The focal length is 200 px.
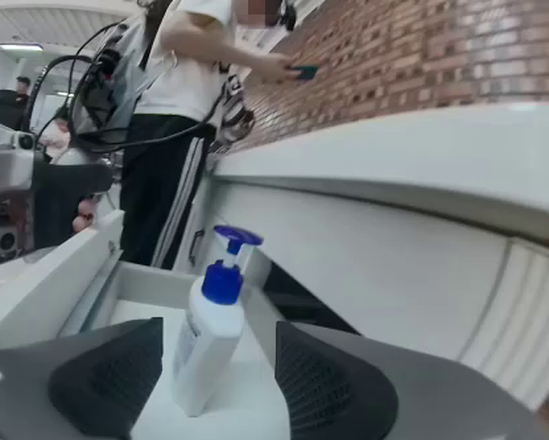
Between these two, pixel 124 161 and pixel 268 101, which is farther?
pixel 268 101

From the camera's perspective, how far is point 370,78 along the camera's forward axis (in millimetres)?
762

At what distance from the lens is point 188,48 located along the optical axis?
1.118 feet

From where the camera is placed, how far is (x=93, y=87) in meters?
0.258

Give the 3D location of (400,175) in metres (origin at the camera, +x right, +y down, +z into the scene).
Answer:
(0.076, -0.027, 0.116)

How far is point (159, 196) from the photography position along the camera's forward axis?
378 millimetres

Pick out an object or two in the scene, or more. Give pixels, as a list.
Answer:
- bottle (206, 337)

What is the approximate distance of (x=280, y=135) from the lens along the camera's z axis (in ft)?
4.205

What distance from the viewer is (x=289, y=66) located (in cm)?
49.8

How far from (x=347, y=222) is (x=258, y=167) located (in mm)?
151

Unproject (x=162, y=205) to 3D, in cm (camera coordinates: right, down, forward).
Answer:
(-24.2, -3.5, 39.0)

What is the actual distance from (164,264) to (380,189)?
0.496m

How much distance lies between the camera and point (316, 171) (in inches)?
7.03

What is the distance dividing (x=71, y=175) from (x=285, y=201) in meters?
0.244

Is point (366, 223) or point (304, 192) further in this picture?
point (304, 192)

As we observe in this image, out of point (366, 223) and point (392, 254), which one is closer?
point (392, 254)

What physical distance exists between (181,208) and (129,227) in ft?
0.434

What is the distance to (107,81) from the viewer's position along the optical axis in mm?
277
